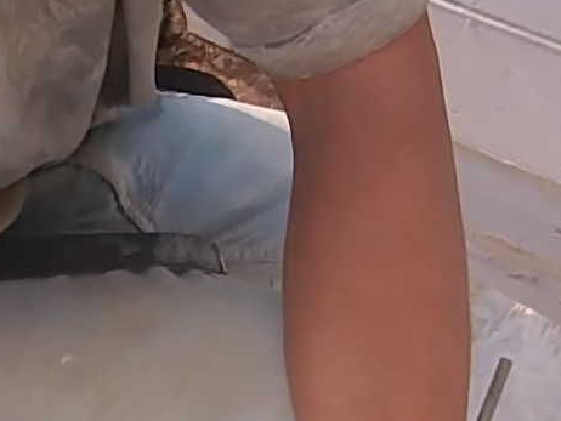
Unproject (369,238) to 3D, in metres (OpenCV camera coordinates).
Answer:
(0.033, 0.010, 0.257)

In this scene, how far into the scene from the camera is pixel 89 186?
1.482 feet

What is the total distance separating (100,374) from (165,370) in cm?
3.4

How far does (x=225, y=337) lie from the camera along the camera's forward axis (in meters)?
0.31

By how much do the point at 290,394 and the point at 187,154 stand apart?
270 millimetres

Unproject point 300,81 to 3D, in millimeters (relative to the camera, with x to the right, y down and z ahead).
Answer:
(8, -51, 276)

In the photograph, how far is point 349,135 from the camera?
26.2 centimetres

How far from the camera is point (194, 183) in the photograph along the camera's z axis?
1.685ft

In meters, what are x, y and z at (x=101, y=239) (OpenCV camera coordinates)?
(-0.101, 0.016, 0.392)

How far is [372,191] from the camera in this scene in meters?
0.26

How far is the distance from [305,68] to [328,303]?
90mm

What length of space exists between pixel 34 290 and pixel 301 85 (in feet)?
0.61

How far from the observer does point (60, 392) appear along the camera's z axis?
0.33m

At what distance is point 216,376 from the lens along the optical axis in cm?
30.0

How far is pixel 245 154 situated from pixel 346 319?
0.31 m

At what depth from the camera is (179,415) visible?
11.87 inches

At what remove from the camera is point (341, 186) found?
0.867ft
